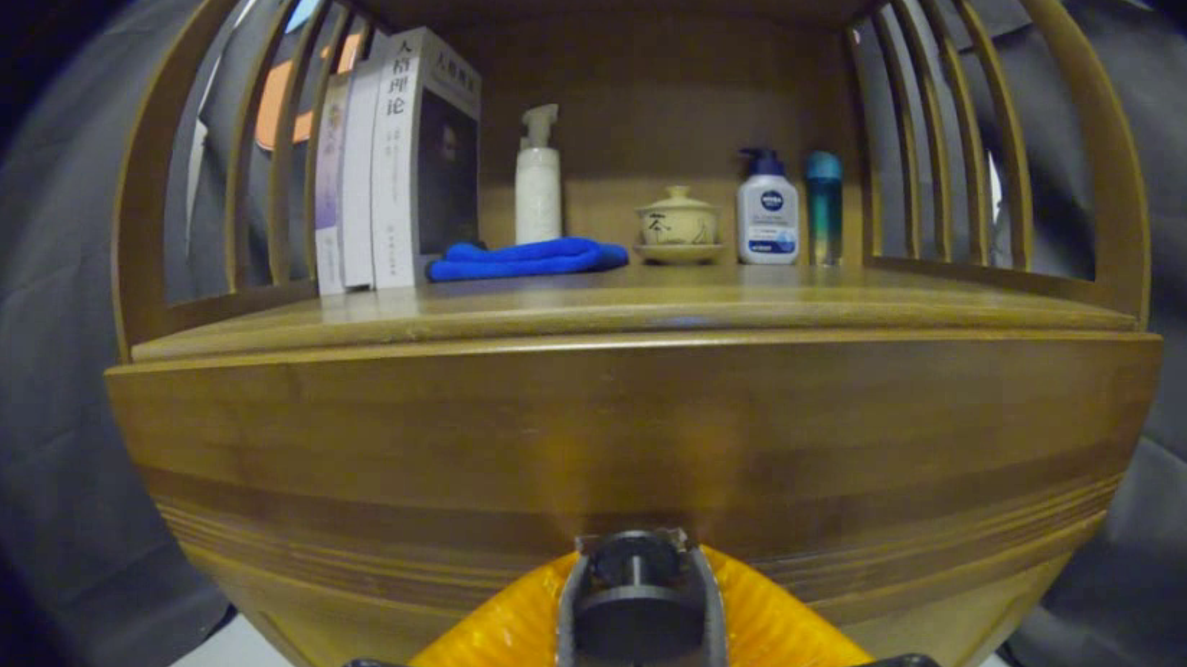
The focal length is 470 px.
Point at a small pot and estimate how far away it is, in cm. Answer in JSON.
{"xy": [674, 219], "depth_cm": 38.7}
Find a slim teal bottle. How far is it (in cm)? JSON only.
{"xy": [823, 164], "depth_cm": 41.6}
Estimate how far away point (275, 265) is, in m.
0.259
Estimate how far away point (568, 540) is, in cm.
15.7
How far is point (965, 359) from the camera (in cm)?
14.4
